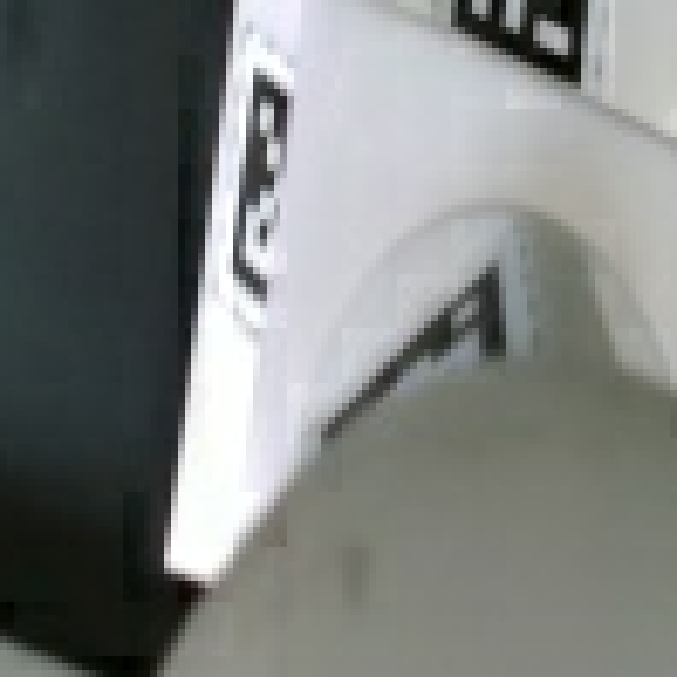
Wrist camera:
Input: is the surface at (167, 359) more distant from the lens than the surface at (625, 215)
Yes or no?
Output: Yes.
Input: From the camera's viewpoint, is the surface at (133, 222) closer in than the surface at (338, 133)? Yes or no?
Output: No.
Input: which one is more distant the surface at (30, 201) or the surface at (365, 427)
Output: The surface at (30, 201).
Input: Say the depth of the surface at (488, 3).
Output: About 16.0 centimeters.
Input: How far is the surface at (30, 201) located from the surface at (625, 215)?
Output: About 11.0 centimeters.
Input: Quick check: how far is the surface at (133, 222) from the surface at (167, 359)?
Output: About 1.5 centimeters.
